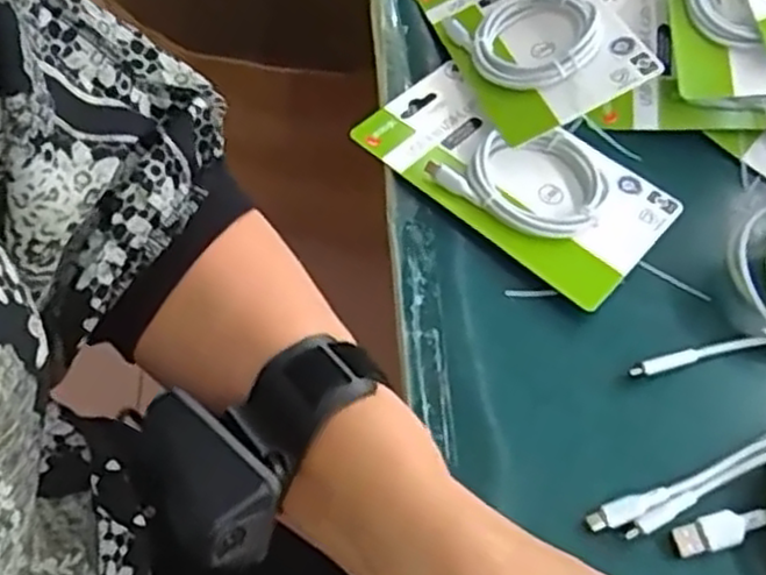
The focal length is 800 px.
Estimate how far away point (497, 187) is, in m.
0.47
